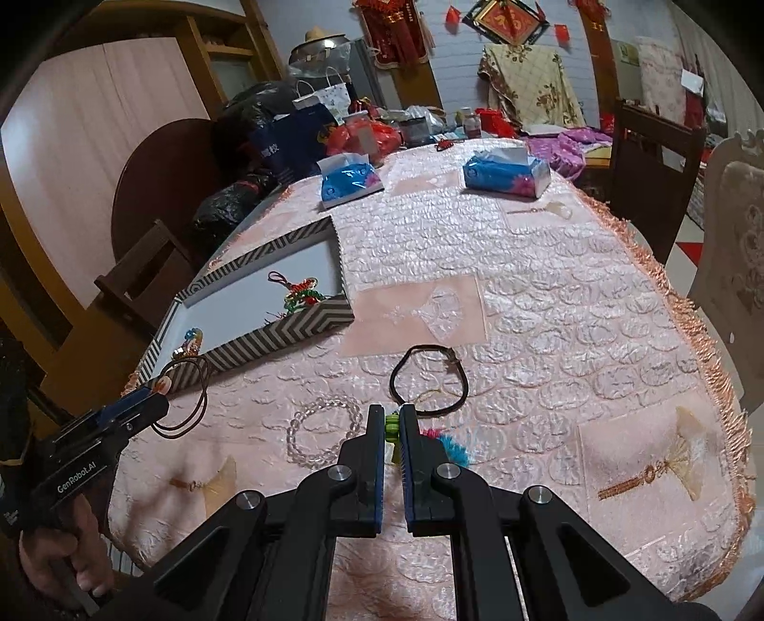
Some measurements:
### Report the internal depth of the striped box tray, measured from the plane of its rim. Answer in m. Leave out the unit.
0.033

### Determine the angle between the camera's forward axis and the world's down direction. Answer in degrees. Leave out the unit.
50

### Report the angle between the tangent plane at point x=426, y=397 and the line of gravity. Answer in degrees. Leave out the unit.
90

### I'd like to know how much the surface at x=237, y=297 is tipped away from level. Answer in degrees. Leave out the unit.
1

